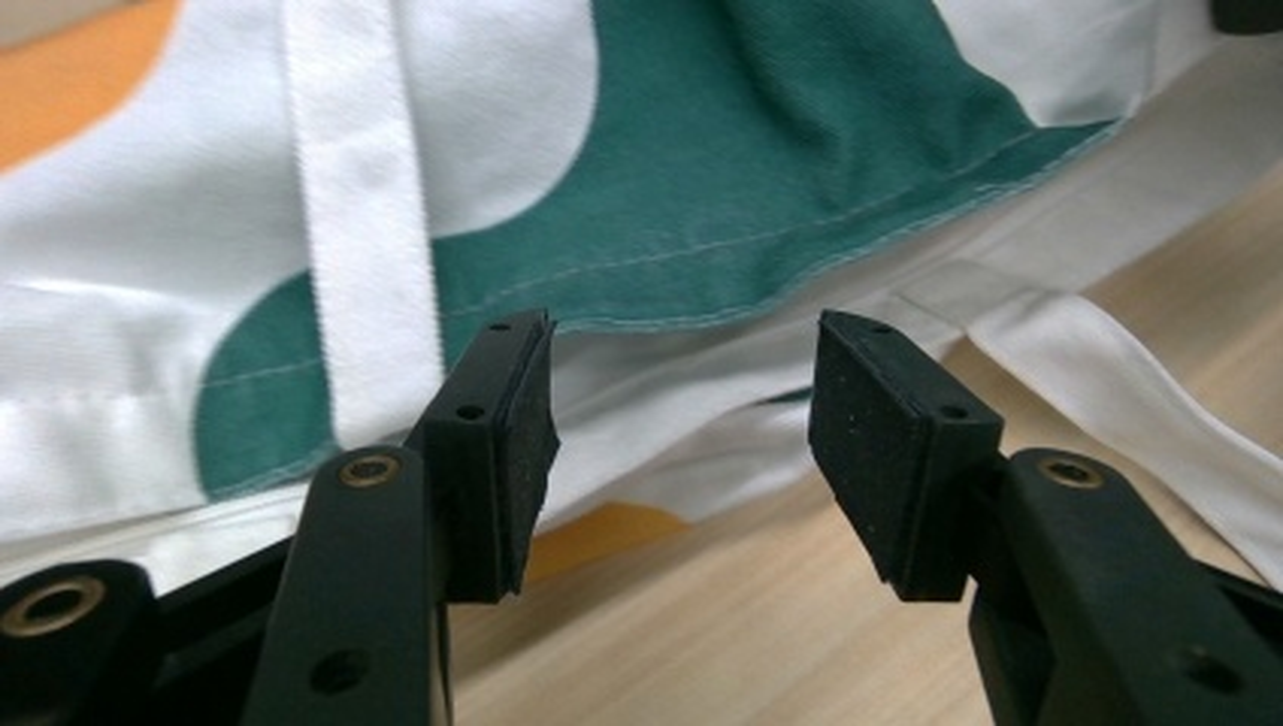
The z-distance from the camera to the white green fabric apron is 150 mm.
